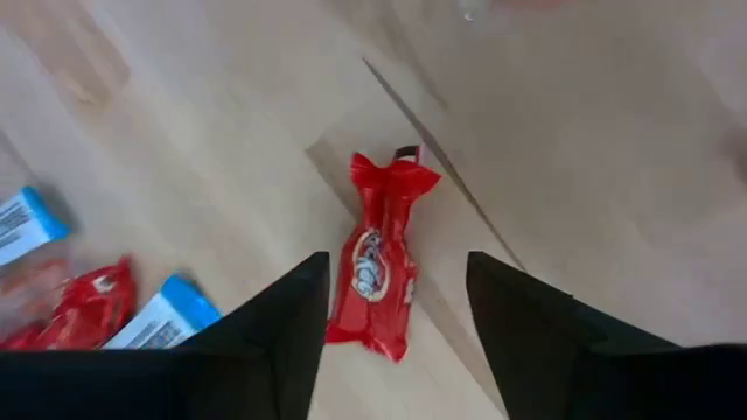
How far forward until the jaws are level with the single red-wrapped candy at pixel (378, 274)? Reply in plain English.
Answer: The forward offset of the single red-wrapped candy at pixel (378, 274) from the gripper's fingertips along the tool axis is 35 millimetres.
what in-plane offset gets the end effector aligned with the single red-wrapped candy at pixel (378, 274) in the wrist cam view
Reply in plain English.
Answer: Getting the TCP in line with the single red-wrapped candy at pixel (378, 274) takes 8 millimetres left and 21 millimetres down.
